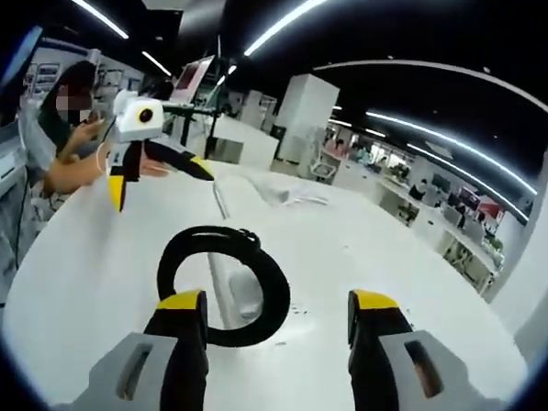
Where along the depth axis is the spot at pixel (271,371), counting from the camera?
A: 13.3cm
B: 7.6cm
A
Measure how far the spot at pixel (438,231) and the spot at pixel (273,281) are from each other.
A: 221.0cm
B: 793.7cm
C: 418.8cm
A
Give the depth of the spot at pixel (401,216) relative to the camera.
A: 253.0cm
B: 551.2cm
A
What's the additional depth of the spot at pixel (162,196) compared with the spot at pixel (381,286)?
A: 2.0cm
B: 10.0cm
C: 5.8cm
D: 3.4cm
C
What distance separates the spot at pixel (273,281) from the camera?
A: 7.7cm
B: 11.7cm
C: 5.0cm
B
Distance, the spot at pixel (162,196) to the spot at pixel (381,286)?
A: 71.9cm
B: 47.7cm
B
